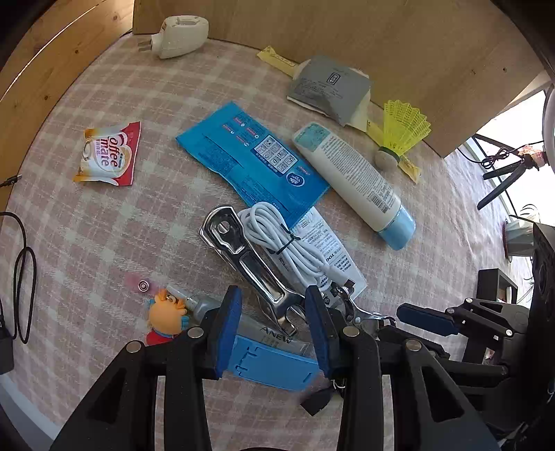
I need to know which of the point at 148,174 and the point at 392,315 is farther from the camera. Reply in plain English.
Of the point at 148,174 and the point at 392,315, the more remote from the camera is the point at 392,315.
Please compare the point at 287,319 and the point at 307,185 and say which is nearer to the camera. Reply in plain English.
Between the point at 287,319 and the point at 307,185, the lens is nearest to the point at 287,319.
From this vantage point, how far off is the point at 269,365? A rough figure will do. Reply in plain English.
Looking through the camera, the point at 269,365 is about 139 mm away.
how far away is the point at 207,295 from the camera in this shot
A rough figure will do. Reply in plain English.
Looking through the camera, the point at 207,295 is about 147 mm away.
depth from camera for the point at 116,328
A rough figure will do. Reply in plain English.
In this image, the depth of the point at 116,328 is roughly 122 mm.
